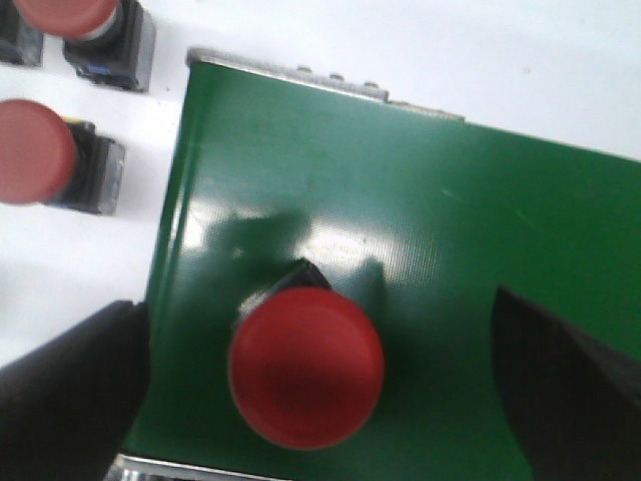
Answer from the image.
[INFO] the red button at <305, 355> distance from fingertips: 0.004 m
